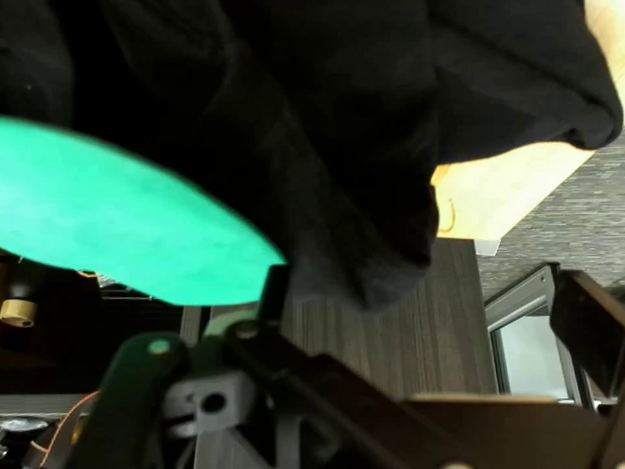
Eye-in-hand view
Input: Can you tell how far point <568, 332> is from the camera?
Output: 0.145 m
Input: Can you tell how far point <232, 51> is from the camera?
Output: 0.167 m
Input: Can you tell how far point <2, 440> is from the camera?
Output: 0.637 m
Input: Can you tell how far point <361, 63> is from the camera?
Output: 0.195 m
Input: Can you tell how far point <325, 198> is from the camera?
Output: 0.188 m
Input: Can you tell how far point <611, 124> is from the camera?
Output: 0.224 m
